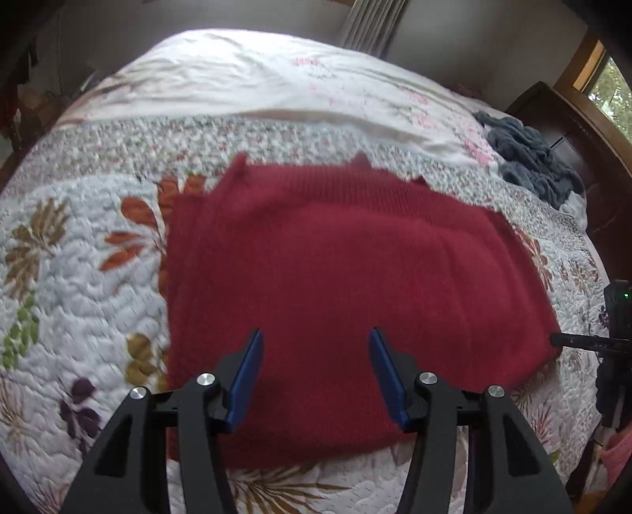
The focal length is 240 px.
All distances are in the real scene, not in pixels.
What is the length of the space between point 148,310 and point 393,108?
0.692 meters

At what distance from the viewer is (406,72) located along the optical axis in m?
0.812

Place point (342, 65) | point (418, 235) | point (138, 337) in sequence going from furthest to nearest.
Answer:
point (342, 65)
point (418, 235)
point (138, 337)

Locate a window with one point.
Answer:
[608, 79]

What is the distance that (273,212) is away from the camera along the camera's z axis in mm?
220

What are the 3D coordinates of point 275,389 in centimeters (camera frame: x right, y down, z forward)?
(-2.7, 8.0, 14.6)

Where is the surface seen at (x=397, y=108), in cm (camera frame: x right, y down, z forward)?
(22.4, -44.6, 53.7)

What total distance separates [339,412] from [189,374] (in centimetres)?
10.5

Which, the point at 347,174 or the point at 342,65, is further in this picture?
the point at 342,65

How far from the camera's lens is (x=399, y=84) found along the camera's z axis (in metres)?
0.666

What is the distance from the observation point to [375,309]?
19.1 centimetres

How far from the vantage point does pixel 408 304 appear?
0.663 feet

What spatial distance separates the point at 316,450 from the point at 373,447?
0.146 feet

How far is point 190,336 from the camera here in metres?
0.141

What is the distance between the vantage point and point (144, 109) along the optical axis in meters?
0.293

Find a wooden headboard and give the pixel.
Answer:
[560,118]

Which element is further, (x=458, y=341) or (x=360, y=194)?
(x=360, y=194)

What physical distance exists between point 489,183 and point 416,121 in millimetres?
253

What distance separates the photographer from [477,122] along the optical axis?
2.396 feet
